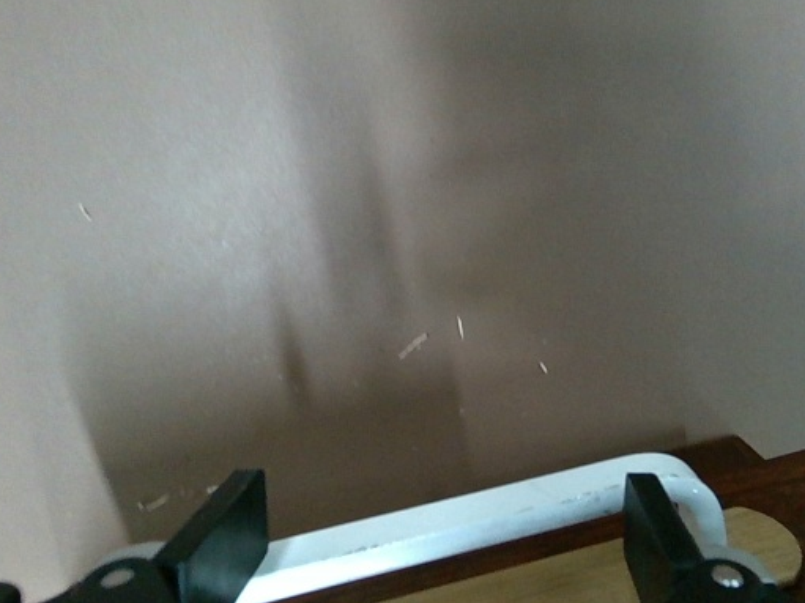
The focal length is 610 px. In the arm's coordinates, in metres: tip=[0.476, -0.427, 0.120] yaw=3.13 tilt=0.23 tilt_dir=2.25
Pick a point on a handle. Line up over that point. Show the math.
Handle: pixel (497, 517)
Spot straight below the gripper: (447, 489)
Error right in the image ≈ 0.012 m
Error up in the image ≈ -0.002 m
Image right, in the arm's axes = (cos(yaw), sin(yaw)) = (cos(3.13), sin(3.13)) = (-1.000, 0.012)
Image up, in the arm's axes = (-sin(yaw), cos(yaw)) = (-0.012, -1.000)
Move = error right · image right + error up · image up = 0.012 · (-1.000, 0.012) + (-0.002) · (-0.012, -1.000) = (-0.012, 0.002) m
Target = tip + move = (0.476, -0.427) + (-0.012, 0.002) = (0.464, -0.425) m
Length of the move = √((-0.012)² + 0.002²) = 0.012 m
Already lined up (within 0.02 m)? 0.012 < 0.02, so yes
